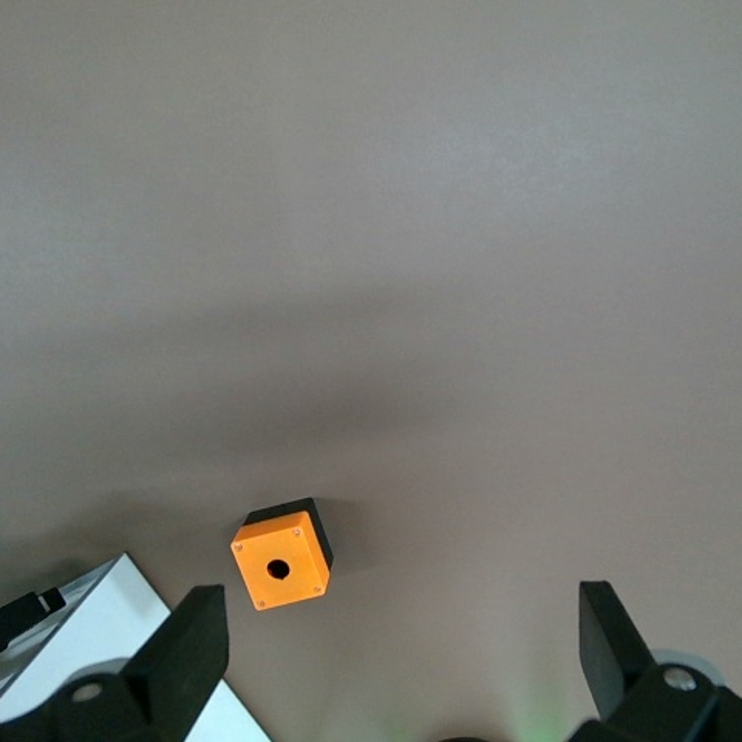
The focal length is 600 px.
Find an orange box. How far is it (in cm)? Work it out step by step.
Location: (282, 552)
Opposite edges: (267, 509), (297, 600)
Apparent size = sqrt((297 - 267)^2 + (600 - 509)^2) = 96 px
Real size ≈ 9.6 cm
Depth = focal length * real size / apparent size = 600 * 9.6 / 96 = 60.0 cm
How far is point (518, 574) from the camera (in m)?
0.65
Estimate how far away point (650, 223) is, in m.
0.56
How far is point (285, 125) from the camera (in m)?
0.53
